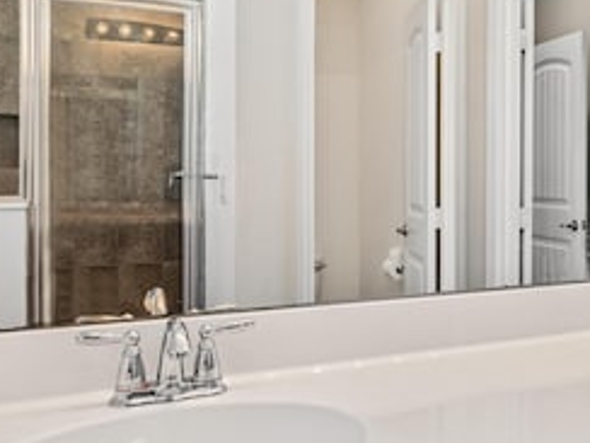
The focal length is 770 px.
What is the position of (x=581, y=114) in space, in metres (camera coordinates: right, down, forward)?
(0.60, -0.22, 1.52)

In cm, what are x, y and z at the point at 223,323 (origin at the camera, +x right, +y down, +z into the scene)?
(-10, 15, 124)

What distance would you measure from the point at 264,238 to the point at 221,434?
13.2 inches

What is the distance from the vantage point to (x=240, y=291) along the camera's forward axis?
4.22 feet

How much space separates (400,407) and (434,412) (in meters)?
0.05

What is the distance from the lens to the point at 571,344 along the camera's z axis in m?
1.36

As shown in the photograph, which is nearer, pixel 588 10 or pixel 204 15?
pixel 204 15

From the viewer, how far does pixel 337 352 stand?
130cm

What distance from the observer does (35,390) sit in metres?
1.18

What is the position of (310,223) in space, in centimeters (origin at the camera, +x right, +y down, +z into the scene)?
(3, 0, 132)

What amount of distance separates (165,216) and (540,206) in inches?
28.0

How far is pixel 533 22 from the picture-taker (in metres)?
1.45

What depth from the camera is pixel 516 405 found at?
1.03 meters

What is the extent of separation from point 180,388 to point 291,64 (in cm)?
54

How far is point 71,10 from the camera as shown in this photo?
121 centimetres

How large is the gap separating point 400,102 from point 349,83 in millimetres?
104

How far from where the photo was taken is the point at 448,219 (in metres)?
1.40

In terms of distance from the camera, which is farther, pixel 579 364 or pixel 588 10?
pixel 588 10

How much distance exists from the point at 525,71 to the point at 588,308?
49 cm

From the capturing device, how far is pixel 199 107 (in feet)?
4.13
